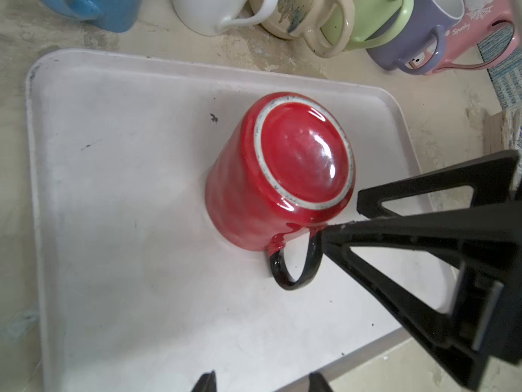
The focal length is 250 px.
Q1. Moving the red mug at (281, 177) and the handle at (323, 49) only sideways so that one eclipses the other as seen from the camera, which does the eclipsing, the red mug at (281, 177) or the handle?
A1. the red mug

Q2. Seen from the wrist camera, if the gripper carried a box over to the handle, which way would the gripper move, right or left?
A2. right

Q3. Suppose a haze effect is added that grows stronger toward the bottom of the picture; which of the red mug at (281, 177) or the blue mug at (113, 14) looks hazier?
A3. the red mug

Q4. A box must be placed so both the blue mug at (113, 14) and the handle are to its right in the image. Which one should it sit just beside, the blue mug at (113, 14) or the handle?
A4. the blue mug

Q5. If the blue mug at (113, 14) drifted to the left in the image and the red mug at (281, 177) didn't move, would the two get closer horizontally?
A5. no

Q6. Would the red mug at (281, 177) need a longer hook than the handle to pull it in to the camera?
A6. no

